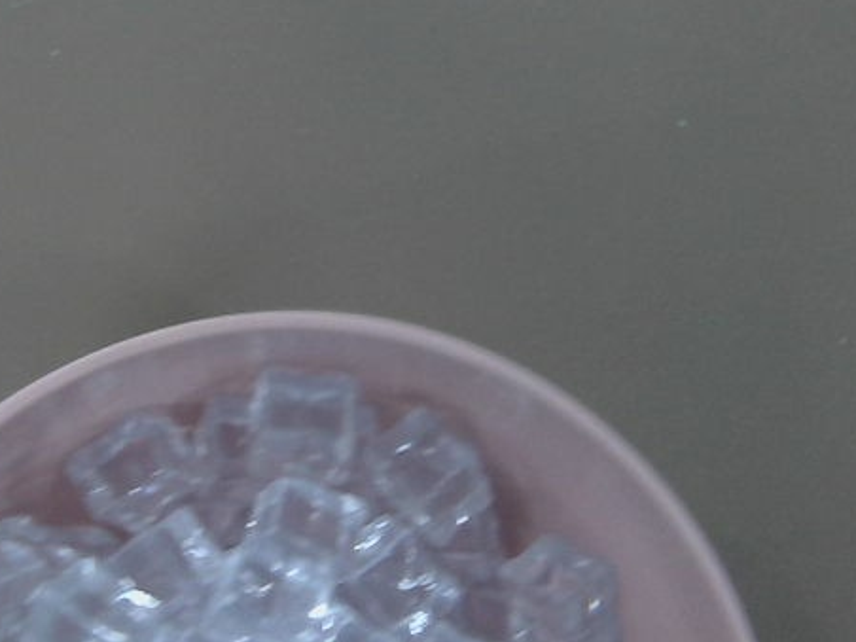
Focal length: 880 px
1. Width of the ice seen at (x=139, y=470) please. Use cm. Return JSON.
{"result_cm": 2.9}
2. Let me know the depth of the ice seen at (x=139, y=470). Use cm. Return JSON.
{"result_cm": 22.5}
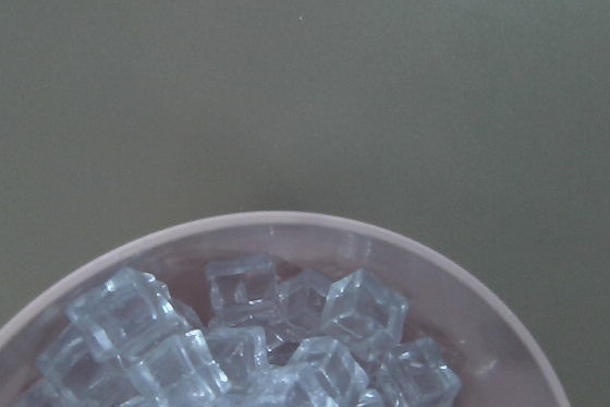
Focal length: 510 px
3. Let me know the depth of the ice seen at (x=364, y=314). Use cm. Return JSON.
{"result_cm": 18.4}
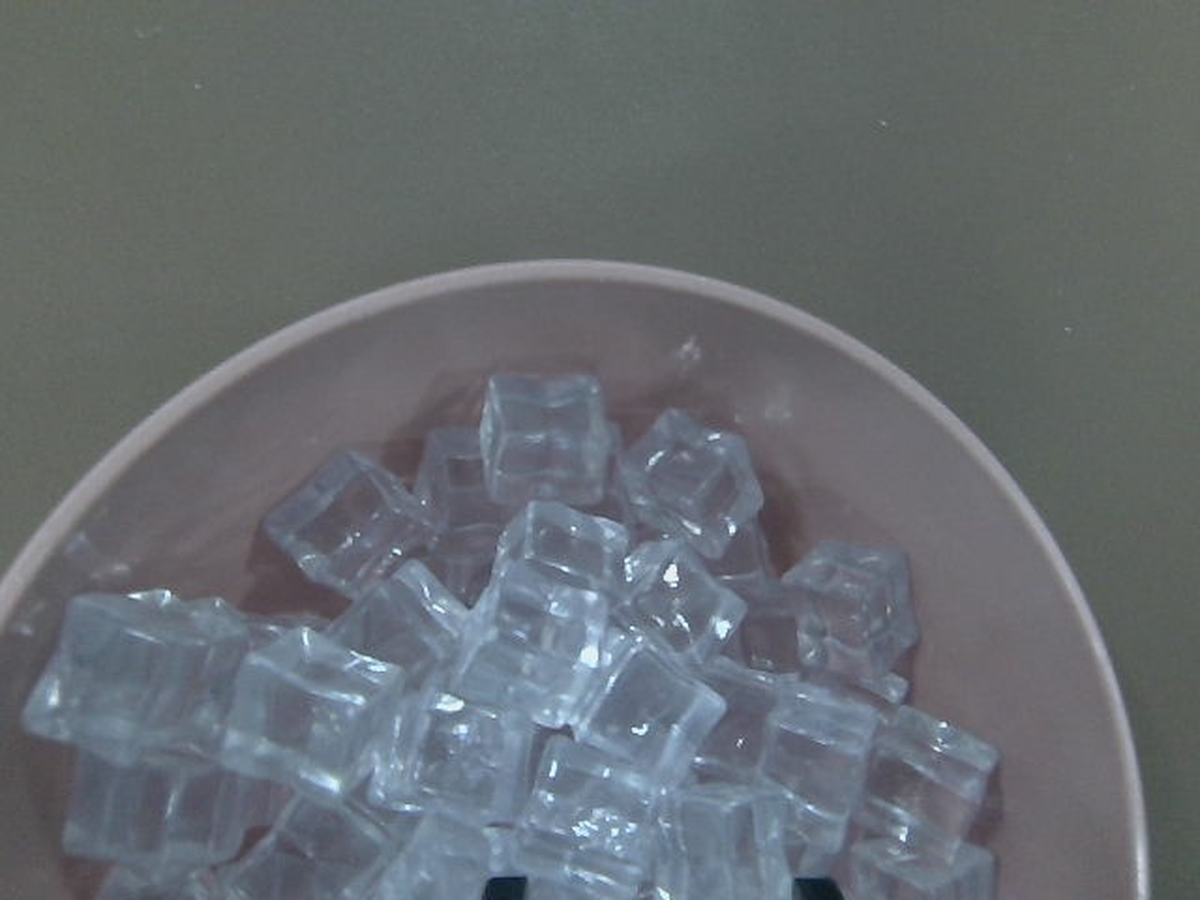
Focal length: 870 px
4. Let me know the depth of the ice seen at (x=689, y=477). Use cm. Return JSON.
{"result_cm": 19.0}
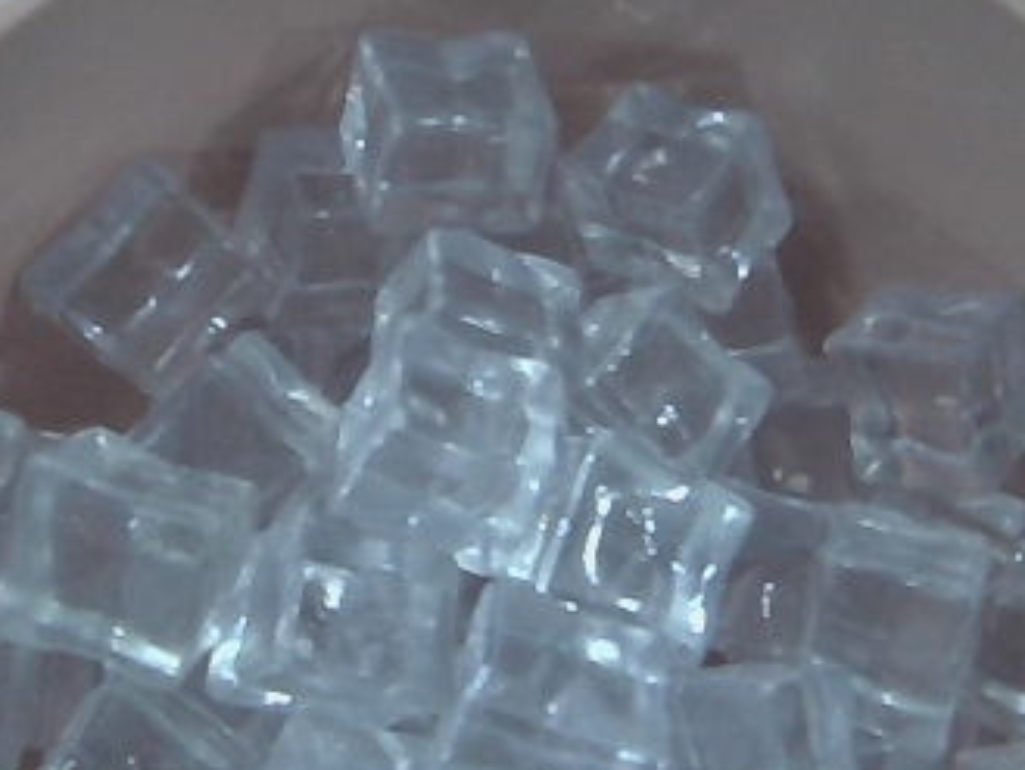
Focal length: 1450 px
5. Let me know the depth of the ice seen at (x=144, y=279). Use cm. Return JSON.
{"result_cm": 19.7}
